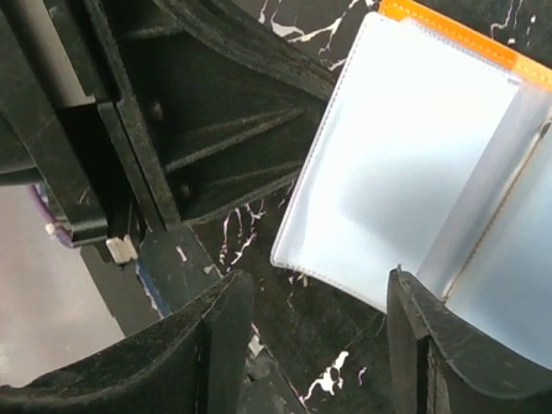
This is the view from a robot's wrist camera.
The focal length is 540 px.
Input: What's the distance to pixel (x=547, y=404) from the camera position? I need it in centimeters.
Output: The depth is 4.0 centimeters.
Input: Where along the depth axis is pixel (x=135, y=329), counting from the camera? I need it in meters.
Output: Looks like 0.380 meters.
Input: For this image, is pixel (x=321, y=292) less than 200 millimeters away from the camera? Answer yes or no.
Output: No
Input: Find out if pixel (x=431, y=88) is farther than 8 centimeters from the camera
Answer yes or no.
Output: Yes
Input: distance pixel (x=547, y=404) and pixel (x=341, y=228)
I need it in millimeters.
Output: Best guess: 153 millimeters.
